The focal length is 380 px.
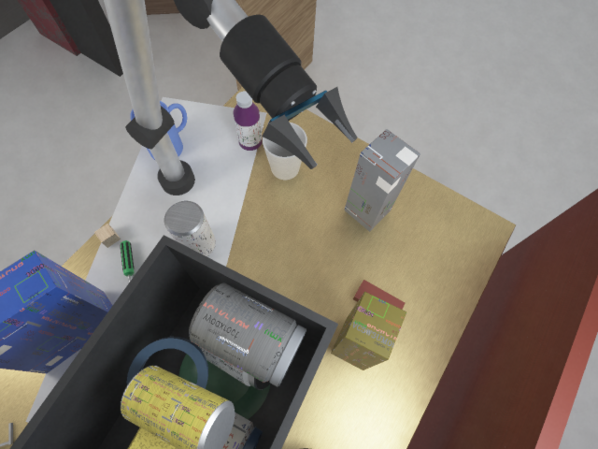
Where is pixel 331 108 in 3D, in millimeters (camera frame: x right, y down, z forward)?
(38, -137, 451)

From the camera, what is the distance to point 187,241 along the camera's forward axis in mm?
651

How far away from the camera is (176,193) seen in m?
0.780

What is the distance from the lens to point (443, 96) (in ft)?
6.402

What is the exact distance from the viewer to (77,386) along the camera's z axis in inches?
18.15

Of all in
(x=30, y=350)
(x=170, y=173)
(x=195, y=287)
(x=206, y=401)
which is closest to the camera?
(x=206, y=401)

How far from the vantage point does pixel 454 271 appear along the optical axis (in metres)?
0.740

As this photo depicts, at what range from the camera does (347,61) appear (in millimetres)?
2040

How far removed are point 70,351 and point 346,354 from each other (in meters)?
0.459

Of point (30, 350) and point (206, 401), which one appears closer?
point (206, 401)

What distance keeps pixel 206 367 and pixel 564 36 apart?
8.629 ft

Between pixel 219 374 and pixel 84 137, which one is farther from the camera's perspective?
pixel 84 137

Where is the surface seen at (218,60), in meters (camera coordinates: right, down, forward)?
(-0.426, -0.864, 2.020)

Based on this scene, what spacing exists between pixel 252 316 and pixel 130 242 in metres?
0.380

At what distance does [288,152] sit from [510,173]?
137.2cm

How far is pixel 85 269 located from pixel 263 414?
1.386ft

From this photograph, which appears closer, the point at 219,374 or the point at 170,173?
the point at 219,374

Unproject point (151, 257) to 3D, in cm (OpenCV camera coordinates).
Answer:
(-19.4, 4.4, 50.5)

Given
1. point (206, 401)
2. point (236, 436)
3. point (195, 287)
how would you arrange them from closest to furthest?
point (206, 401)
point (236, 436)
point (195, 287)

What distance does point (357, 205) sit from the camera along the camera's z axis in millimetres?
733

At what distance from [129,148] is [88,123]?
258mm

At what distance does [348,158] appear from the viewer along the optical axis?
2.769ft

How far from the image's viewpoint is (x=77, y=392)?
467 millimetres
